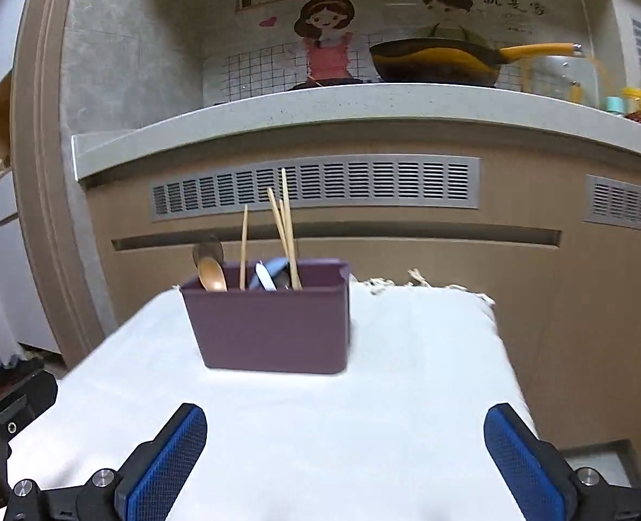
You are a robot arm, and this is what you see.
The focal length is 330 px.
distance camera the wok at pixel (434, 65)
I need it in meters. Leave out the unit.
0.563
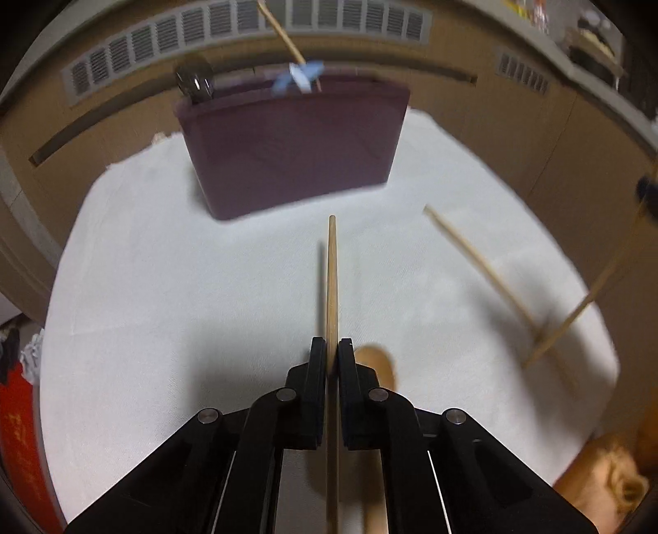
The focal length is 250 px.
distance camera the spot at (311, 288)
I need it in meters. Leave out the unit.
0.170
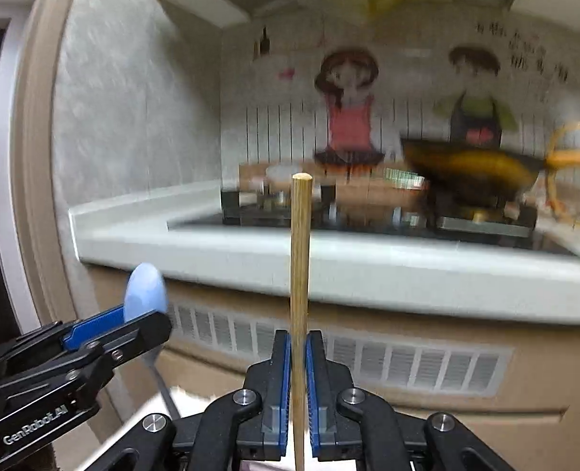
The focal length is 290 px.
distance camera the dark wok at pixel (466, 167)
I need it in meters. Leave out the unit.
0.401
